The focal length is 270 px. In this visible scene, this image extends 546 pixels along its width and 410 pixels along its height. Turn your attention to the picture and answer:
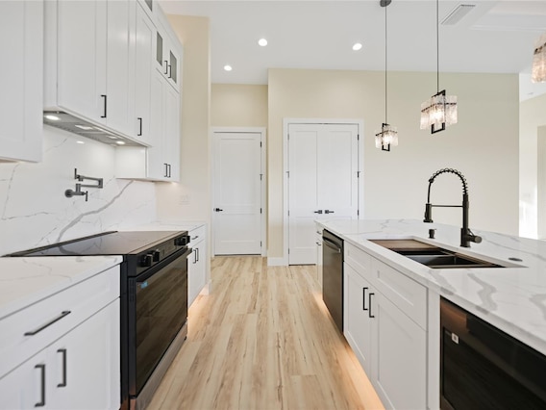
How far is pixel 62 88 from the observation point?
1308 mm

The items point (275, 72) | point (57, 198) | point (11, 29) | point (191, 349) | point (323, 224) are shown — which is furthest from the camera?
point (275, 72)

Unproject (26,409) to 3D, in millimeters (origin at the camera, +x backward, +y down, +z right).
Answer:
(-845, 642, -775)

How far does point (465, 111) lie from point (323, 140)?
274 centimetres

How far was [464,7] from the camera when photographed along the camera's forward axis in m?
3.15

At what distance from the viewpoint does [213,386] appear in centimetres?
174

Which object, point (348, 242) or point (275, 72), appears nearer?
point (348, 242)

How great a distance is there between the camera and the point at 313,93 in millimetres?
4702

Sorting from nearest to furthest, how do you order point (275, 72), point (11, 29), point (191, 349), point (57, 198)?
point (11, 29) < point (57, 198) < point (191, 349) < point (275, 72)

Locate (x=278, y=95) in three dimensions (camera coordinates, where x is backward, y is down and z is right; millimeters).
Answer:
(-4652, -1901, 90)

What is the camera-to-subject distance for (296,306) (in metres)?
2.96

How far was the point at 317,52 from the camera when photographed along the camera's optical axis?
13.6 ft

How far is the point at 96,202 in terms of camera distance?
2.15 metres

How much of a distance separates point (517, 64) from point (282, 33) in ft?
13.8

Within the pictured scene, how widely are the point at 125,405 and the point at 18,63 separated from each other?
1664 millimetres

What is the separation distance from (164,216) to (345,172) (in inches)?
122

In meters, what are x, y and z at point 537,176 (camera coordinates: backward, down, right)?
(-7.06, -0.75, 7.04)

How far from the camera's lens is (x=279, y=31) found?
361 centimetres

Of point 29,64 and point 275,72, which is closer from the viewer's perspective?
point 29,64

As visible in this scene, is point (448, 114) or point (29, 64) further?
point (448, 114)

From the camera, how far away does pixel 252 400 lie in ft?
5.31

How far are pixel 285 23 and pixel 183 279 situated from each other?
3.34m

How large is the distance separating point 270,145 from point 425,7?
2.72 meters
